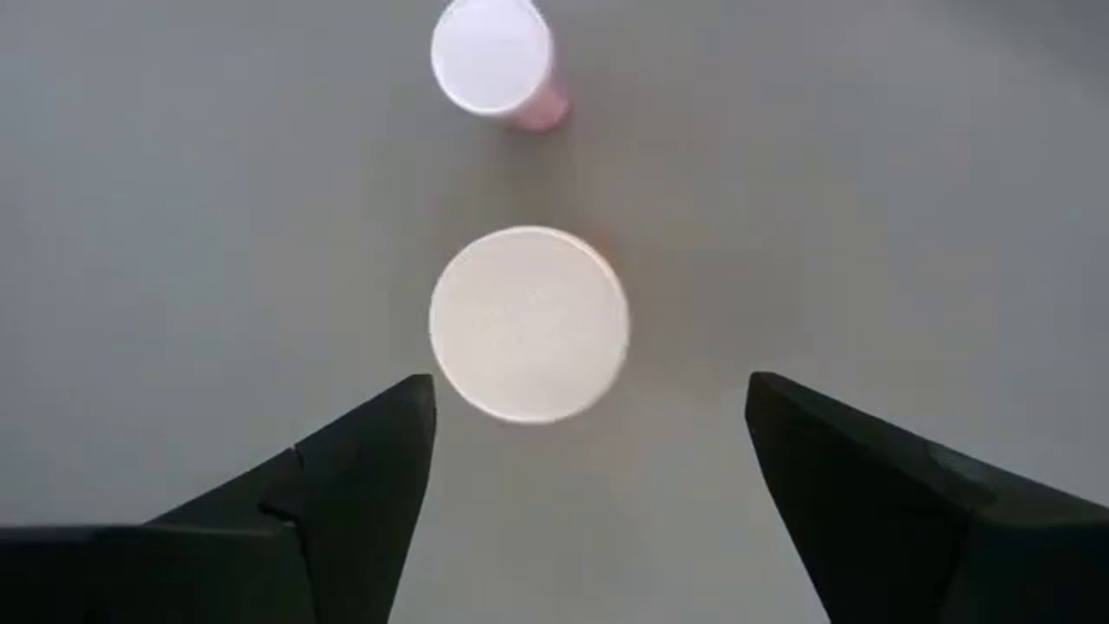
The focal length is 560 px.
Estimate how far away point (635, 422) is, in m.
0.194
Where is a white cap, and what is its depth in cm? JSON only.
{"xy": [529, 302], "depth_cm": 12.4}
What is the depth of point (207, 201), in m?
0.204
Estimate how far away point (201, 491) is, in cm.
22.8
